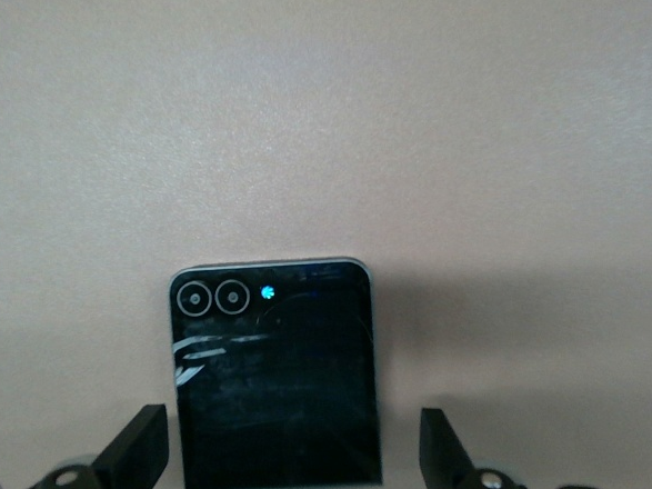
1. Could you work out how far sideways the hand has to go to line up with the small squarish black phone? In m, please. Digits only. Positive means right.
-0.008
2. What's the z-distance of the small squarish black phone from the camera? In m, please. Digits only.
0.156
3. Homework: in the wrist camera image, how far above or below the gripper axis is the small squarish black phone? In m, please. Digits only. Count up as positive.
0.031
